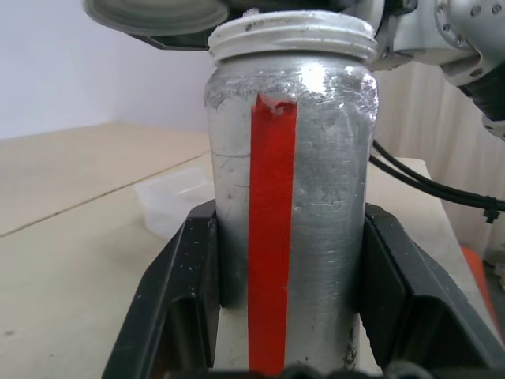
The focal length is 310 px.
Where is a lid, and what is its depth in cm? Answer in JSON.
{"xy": [316, 31], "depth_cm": 6.2}
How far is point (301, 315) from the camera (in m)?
0.07
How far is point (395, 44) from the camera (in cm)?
19.6
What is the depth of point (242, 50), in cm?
6.5
